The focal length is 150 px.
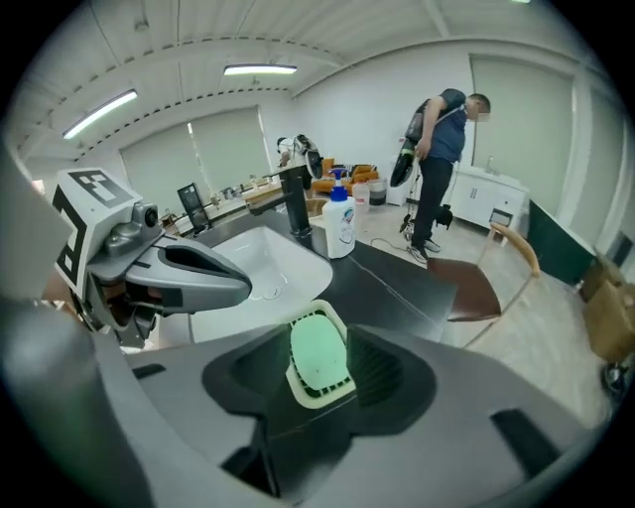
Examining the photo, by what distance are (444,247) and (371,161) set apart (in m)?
1.902

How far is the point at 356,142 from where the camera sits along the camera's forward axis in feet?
7.625

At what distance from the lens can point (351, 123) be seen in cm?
217.5

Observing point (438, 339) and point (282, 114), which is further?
point (282, 114)

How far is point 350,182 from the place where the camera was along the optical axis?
2.297 metres

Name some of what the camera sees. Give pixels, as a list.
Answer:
- white slatted soap dish (316,394)

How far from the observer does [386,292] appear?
21.7 centimetres

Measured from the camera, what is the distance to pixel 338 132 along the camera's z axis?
2.456 m

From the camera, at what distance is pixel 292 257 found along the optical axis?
0.395 m

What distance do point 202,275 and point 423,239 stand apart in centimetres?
150.2

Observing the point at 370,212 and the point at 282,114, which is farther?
the point at 282,114

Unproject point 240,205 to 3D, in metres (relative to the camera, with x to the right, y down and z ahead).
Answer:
(-1.745, -1.012, 3.040)

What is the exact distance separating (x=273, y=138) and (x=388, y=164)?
2632 millimetres

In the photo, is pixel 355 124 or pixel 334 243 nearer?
pixel 334 243

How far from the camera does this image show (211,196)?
2.771 metres

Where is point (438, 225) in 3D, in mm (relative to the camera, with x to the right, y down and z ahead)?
(1466, -316, 1551)

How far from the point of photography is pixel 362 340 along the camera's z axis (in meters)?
0.088

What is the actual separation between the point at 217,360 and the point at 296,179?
368 mm
